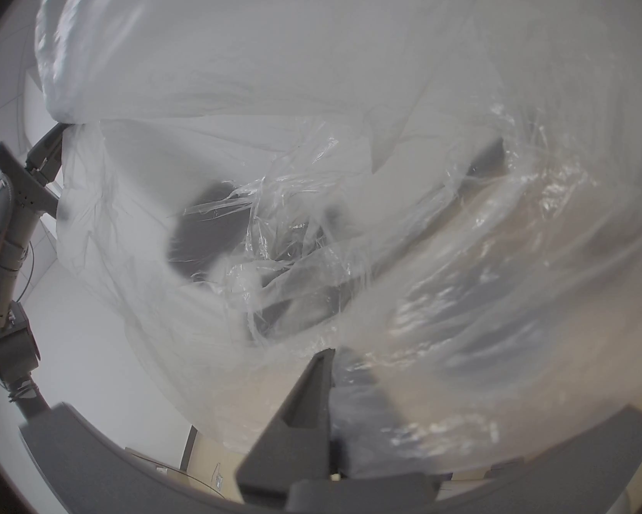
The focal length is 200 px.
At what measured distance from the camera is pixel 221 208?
2.158 feet

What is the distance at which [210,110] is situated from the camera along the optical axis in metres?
0.624

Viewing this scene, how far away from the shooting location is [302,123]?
2.048ft

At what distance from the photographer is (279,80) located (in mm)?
529

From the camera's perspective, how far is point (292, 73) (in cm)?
50.9

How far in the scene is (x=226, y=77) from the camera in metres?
0.526

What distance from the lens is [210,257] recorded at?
2.121 ft
